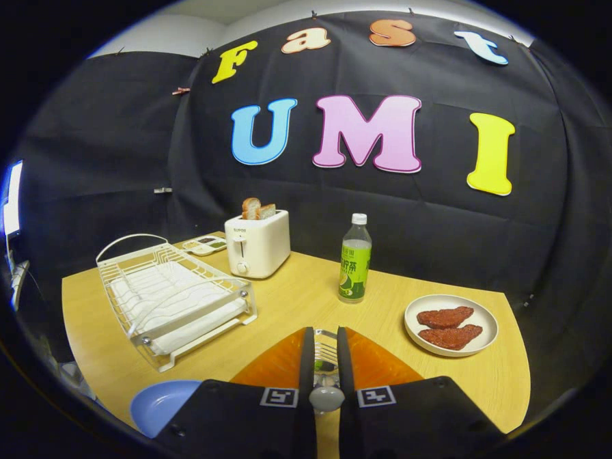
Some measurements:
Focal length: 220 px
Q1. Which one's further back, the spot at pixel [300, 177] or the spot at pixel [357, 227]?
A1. the spot at pixel [300, 177]

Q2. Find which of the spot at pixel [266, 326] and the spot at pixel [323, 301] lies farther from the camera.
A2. the spot at pixel [323, 301]

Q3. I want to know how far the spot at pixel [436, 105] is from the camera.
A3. ~49.1 cm

